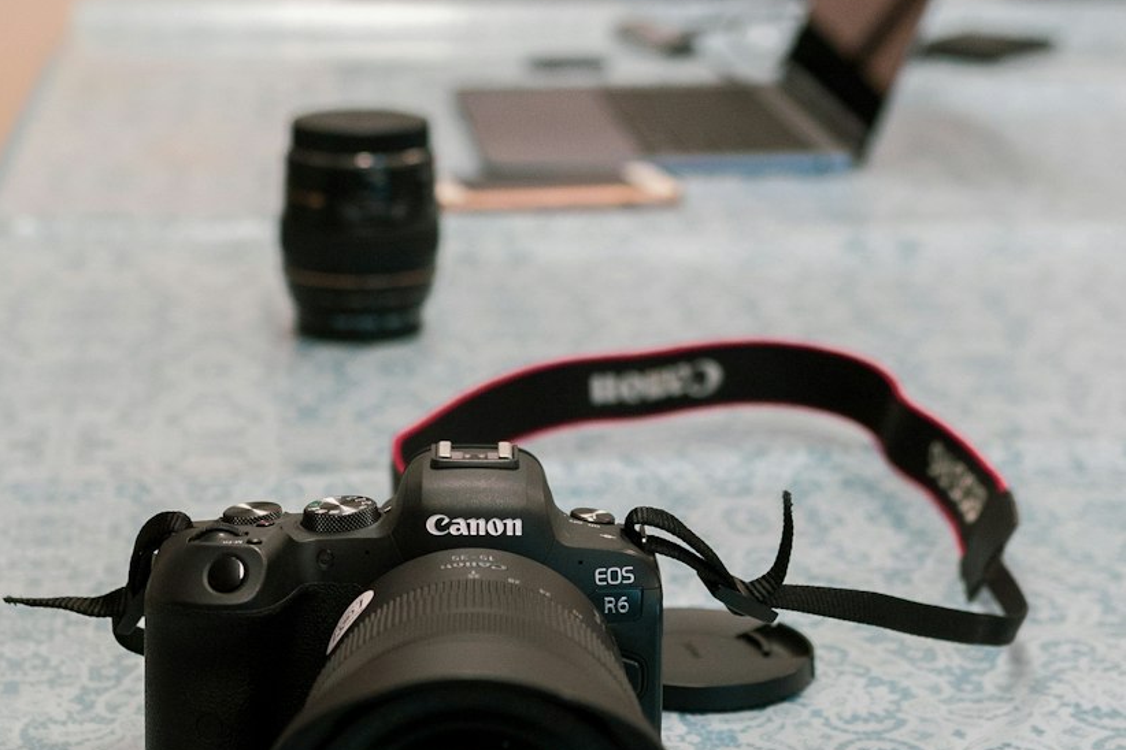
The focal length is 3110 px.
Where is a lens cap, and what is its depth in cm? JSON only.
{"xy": [730, 661], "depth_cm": 95.1}
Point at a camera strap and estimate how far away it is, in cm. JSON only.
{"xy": [788, 389], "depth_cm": 113.8}
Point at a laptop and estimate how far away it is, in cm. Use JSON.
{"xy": [818, 56], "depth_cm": 163.6}
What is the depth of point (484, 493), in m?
0.819
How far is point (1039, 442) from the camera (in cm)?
112.8
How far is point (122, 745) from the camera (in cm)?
91.2
